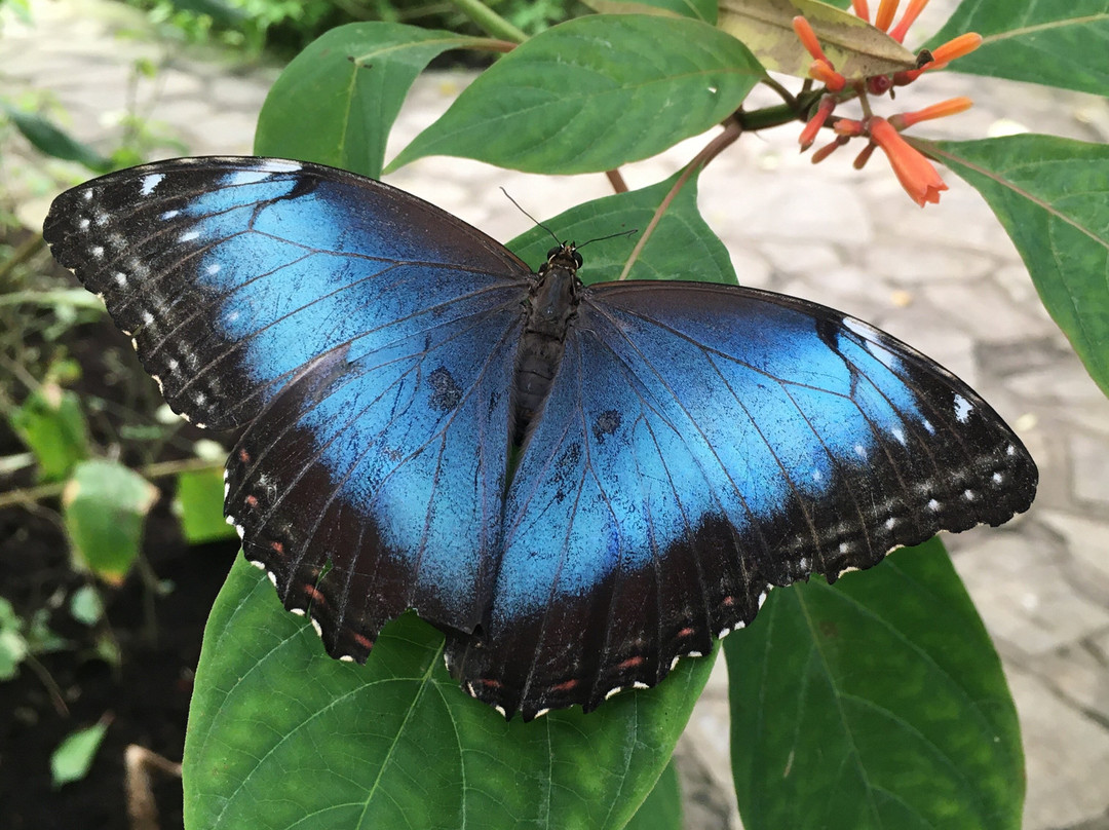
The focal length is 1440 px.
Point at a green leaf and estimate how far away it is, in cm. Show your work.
Position in the image: (595, 95)
Edge pixels: (388, 167), (751, 58)
Size in pixels = √((751 − 388)² + (167 − 58)²) = 379 px
True size ≈ 5.2 cm
Distance from the camera = focal length × true size ÷ size in pixels = 1440 × 5.2 ÷ 379 = 19.8 cm
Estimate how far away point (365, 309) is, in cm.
21.7
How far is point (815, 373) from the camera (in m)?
0.201
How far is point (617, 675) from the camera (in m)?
0.185
